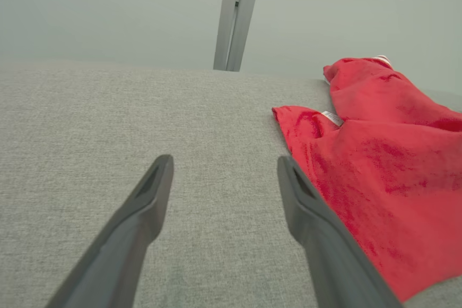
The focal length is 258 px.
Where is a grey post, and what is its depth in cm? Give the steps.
Position in the image: (236, 14)
Edge pixels: (219, 15), (250, 20)
Size in the image = √((250 − 219)² + (20 − 15)²) = 31 px
Real size ≈ 7.8 cm
Distance = focal length × real size / size in the image = 258 × 7.8 / 31 = 64.9 cm
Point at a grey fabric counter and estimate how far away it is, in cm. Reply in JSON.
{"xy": [10, 179], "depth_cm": 17.5}
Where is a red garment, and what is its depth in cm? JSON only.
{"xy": [387, 179], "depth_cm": 18.1}
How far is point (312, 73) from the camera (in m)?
0.76
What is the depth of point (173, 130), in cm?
24.2
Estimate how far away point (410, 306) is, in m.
0.15
